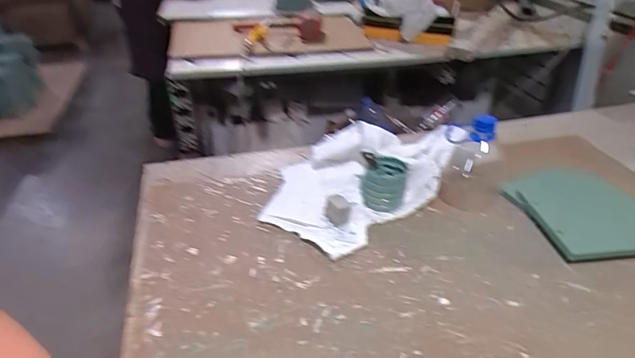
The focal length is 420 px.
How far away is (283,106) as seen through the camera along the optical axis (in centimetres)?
177.0

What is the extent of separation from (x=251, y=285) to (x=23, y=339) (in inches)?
9.96

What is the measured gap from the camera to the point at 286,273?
0.553m

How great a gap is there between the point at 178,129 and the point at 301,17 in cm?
65.3

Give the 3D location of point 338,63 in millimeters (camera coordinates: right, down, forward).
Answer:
(67, -368, 1352)

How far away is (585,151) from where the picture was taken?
31.97 inches

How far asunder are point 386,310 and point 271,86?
3.397ft

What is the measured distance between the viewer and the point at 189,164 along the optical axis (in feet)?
2.564

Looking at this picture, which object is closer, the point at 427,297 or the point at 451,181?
the point at 427,297

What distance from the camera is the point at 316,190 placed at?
68.5 cm

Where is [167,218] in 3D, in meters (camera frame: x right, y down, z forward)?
(-0.226, 0.060, 0.639)

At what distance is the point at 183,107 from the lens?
1374mm

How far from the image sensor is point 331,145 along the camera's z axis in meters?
0.733

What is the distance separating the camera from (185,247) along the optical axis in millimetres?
595

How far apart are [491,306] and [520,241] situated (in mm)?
145

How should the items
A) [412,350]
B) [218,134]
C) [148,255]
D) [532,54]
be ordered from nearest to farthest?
[412,350] → [148,255] → [532,54] → [218,134]

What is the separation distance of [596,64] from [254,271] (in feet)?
4.367

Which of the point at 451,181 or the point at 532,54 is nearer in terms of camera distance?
the point at 451,181

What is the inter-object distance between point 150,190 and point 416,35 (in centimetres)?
112.3

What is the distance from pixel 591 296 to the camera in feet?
1.726

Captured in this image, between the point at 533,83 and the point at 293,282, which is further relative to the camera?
the point at 533,83

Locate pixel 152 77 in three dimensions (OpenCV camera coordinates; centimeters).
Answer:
(-91.5, -56.2, 235.4)

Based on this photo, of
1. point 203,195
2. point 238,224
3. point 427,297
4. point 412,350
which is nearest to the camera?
point 412,350
